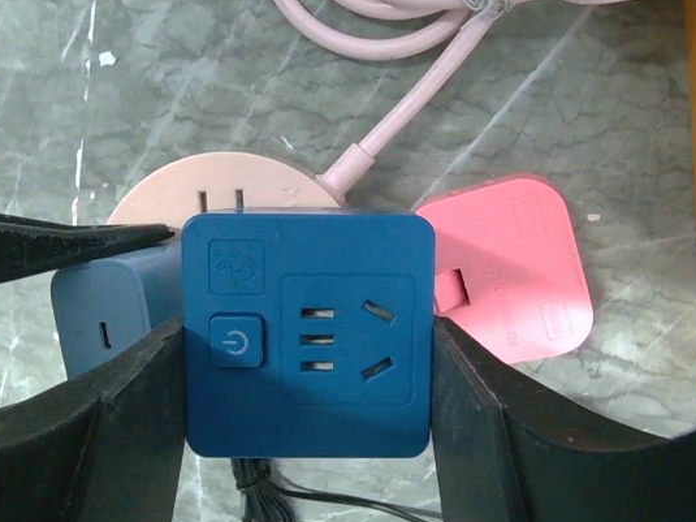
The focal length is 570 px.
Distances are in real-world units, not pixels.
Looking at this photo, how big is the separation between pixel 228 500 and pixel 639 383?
0.200m

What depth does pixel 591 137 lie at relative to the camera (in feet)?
0.630

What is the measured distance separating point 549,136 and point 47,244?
160 mm

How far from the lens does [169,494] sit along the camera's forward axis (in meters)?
0.120

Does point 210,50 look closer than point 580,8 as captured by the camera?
No

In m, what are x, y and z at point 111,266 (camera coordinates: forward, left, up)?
(0.150, 0.063, -0.001)

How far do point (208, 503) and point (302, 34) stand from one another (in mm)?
231

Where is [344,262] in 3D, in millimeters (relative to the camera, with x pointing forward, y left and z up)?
(133, 1, 0)

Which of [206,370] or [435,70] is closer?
[206,370]

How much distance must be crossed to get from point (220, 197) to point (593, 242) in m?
0.134

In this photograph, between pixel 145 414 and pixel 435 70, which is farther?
pixel 435 70

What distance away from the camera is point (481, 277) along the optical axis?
0.652 ft

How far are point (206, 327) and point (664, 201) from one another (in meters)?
0.157

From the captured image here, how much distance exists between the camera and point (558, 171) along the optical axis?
0.649ft

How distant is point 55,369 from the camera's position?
0.293m

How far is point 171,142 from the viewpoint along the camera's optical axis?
23.5 cm

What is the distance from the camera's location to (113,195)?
9.88 inches

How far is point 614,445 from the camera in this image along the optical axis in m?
0.063

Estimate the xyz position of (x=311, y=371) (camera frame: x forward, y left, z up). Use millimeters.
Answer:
(133, 9, -26)

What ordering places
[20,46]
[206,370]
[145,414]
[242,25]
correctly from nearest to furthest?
[145,414]
[206,370]
[242,25]
[20,46]

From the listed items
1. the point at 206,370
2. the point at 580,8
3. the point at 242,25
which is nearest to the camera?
the point at 206,370

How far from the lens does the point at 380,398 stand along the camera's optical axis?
0.133 meters

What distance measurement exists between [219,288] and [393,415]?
0.051 meters
